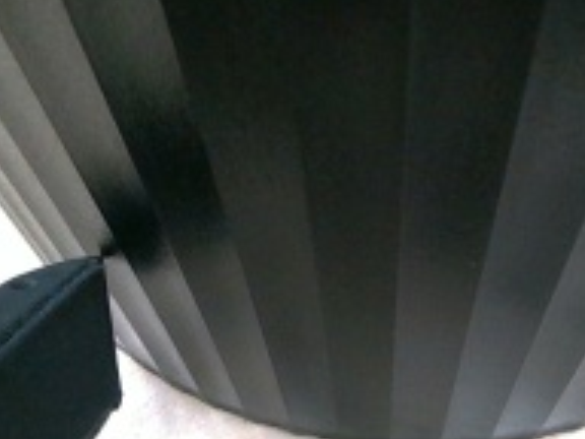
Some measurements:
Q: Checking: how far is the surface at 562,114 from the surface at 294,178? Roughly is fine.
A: approximately 1 inch
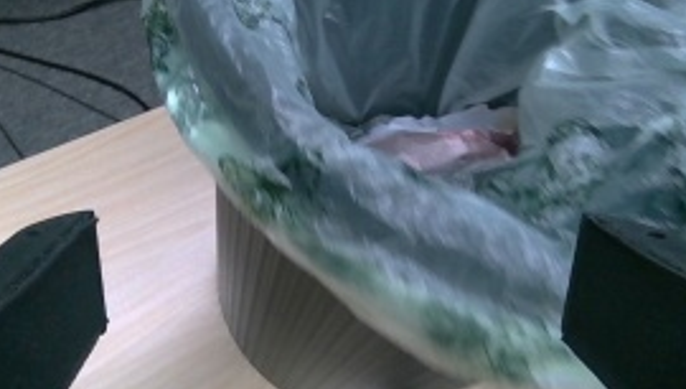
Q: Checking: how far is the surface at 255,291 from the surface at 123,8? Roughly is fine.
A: approximately 51 inches
